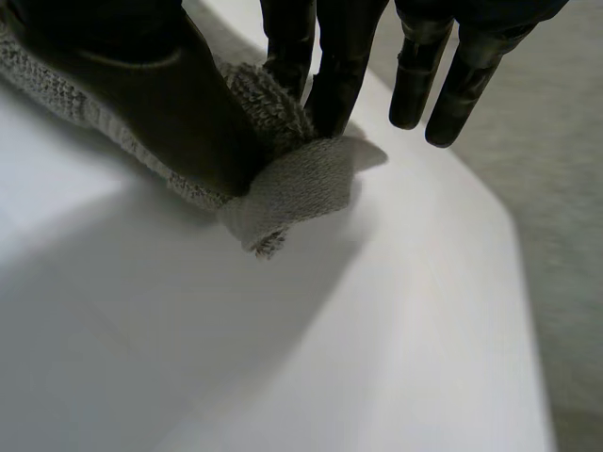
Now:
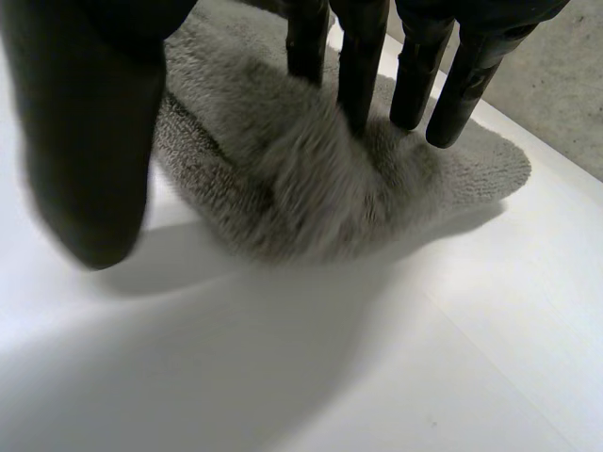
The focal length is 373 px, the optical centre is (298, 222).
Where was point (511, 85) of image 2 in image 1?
out of view
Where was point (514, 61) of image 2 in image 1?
out of view
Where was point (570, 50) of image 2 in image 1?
out of view
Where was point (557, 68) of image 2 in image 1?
out of view
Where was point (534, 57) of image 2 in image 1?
out of view
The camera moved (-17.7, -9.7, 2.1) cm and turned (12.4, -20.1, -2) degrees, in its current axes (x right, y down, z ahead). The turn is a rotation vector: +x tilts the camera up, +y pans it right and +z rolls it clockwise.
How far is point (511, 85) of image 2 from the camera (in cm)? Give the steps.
Match in image 1: out of view, so can't triangulate
Depth by eye ≈ 59.3 cm
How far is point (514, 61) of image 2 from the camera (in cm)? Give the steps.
Match in image 1: out of view, so can't triangulate
Depth by eye ≈ 58.3 cm
